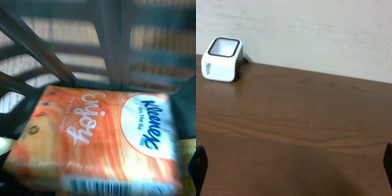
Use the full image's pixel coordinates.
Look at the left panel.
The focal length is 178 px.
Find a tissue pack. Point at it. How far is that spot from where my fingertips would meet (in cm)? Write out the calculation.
Where the fingertips would meet: pixel (102, 160), depth ≈ 9.5 cm
Tissue pack: pixel (98, 135), depth ≈ 7.7 cm
Ahead = object depth - fingertip depth = 7.7 - 9.5 = -1.8 cm
Right of the fingertips ≈ -0.1 cm
Down from the fingertips ≈ -1.7 cm
Total distance = √(ahead² + right² + down²) = √((-1.8)² + (-0.1)² + (-1.7)²) = 2.5 cm
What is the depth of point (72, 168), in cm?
7.0
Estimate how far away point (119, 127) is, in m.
0.08
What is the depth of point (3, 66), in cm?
7.4
